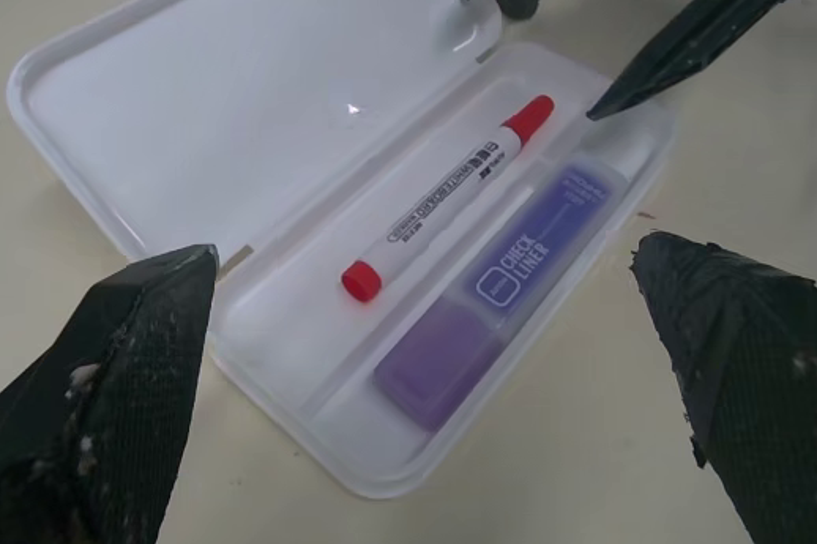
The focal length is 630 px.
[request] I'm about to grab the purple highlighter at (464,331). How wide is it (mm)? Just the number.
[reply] 25
